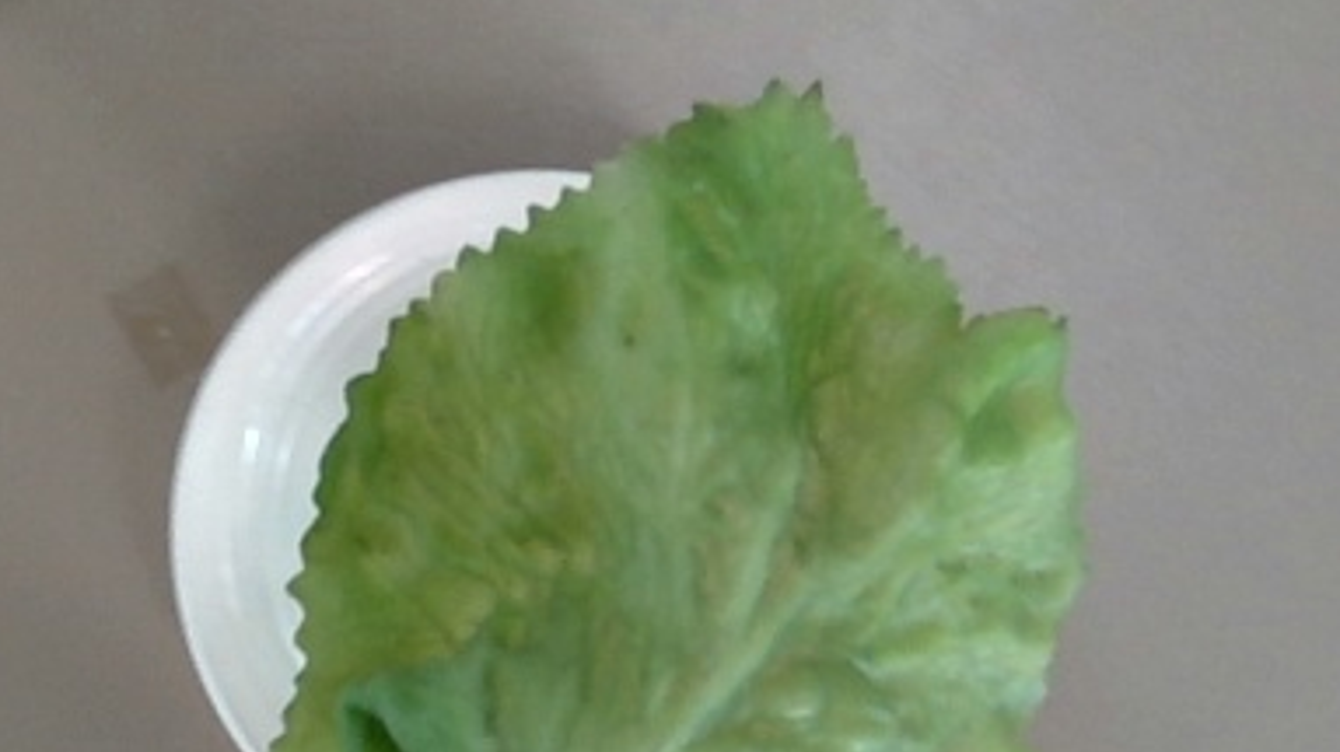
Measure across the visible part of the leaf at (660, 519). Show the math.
Physical size ≈ 8.9 cm
Edge pixels: (332, 441), (1064, 617)
Size in the image = √((1064 − 332)² + (617 − 441)²) = 753 px
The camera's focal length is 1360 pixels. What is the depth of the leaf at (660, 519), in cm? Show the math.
Distance from the camera = focal length × physical size / size in the image = 1360 × 8.9 / 753 = 16.1 cm
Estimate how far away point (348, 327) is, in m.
0.35
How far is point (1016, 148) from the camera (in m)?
0.35
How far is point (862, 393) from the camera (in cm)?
15.0
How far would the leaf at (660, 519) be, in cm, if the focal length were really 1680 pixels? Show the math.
Distance from the camera = focal length × physical size / size in the image = 1680 × 8.9 / 753 = 19.9 cm
